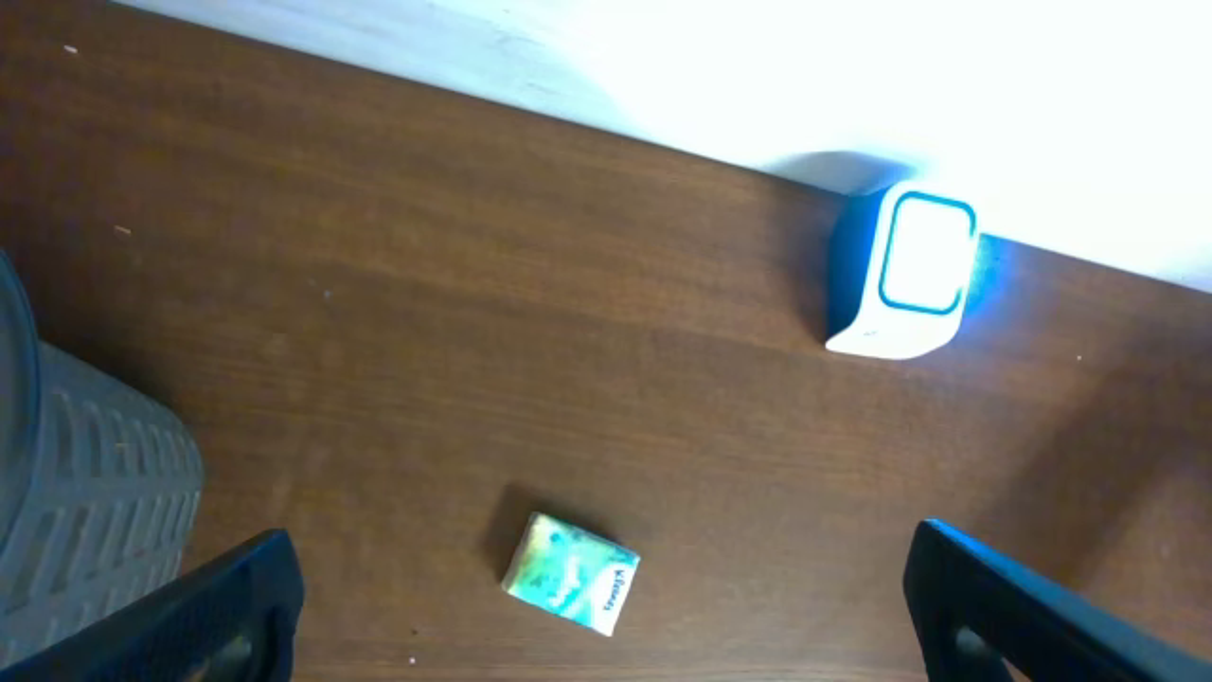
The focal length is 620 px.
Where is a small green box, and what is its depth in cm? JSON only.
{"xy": [574, 573], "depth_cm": 38.8}
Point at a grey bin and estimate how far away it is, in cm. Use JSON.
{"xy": [86, 495], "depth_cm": 20.9}
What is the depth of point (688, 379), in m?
0.469
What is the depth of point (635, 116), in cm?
47.1
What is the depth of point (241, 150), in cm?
41.5
